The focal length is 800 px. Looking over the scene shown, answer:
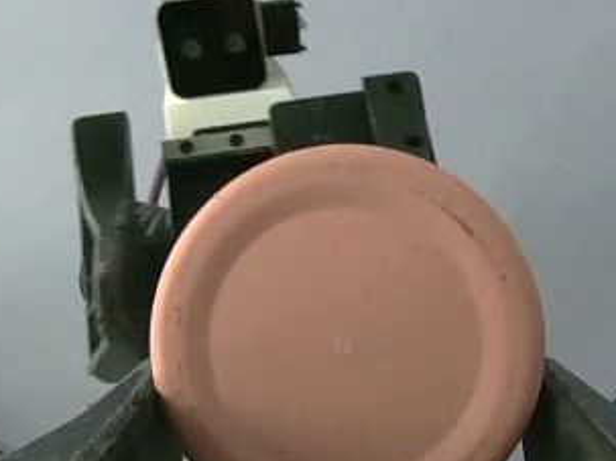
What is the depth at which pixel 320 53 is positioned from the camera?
0.726 meters

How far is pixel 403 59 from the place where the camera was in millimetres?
724

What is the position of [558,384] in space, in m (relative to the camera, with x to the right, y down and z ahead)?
(0.040, 0.024, 0.123)

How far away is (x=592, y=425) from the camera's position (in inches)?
4.06

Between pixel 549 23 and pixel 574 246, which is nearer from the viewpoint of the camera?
pixel 549 23

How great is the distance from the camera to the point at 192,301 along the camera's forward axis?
12.0 cm

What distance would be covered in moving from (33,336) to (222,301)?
2.423ft

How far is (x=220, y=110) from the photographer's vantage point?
0.337 metres

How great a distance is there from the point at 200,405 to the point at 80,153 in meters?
0.203

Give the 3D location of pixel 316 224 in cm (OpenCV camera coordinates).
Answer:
(0.1, -0.1, 12.1)

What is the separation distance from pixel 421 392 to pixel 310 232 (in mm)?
29

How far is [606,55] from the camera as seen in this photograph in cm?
71.6

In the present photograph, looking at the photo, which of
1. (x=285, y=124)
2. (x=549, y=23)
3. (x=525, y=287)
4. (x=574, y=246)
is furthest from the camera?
(x=574, y=246)

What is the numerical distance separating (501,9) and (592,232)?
9.09 inches

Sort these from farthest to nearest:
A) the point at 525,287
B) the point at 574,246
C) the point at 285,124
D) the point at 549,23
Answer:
the point at 574,246 → the point at 549,23 → the point at 285,124 → the point at 525,287

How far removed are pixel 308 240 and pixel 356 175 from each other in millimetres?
12

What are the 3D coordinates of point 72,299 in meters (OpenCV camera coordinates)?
(-0.229, 0.068, 0.795)

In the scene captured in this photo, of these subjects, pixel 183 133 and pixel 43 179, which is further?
pixel 43 179

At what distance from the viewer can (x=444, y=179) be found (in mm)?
121

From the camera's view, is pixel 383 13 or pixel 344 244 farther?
pixel 383 13

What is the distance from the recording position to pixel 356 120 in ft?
1.049

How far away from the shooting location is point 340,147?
4.86 inches

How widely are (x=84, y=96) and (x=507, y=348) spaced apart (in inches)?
26.83
